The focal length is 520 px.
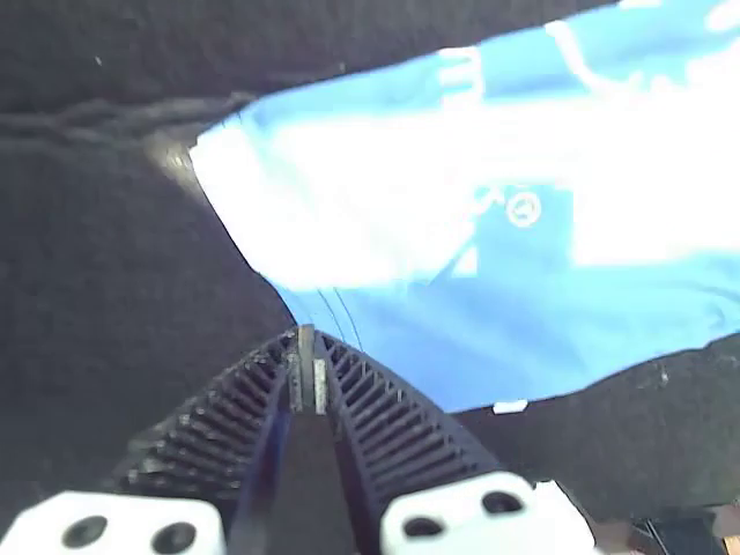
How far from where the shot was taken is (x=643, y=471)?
0.31m

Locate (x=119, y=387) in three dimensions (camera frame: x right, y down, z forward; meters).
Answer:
(-0.099, 0.050, 0.221)

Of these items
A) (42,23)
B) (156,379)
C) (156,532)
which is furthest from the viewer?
(156,379)

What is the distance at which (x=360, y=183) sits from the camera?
191 millimetres

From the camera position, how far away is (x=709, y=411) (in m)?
0.28

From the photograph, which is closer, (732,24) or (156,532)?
(156,532)

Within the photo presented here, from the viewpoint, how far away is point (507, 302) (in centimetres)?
22.4

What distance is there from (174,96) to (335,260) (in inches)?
3.18

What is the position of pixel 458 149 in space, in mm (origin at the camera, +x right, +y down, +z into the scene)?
(36, -43, 188)

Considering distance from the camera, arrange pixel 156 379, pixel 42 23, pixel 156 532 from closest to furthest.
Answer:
pixel 156 532
pixel 42 23
pixel 156 379

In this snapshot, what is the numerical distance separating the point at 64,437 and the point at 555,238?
0.23m

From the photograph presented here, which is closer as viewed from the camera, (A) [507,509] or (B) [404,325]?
(A) [507,509]

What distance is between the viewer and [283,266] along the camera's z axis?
0.668ft

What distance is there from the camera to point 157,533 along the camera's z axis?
2.76 inches

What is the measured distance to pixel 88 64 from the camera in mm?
165

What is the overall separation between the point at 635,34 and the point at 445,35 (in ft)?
0.20

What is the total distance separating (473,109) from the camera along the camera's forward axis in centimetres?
18.1

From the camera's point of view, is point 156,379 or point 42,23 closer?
point 42,23

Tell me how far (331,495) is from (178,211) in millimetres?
167

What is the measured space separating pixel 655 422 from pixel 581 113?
0.19 m

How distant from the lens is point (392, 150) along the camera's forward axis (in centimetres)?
18.6

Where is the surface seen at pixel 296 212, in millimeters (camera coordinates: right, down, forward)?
(-22, -21, 194)

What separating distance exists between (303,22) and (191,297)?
0.11 metres
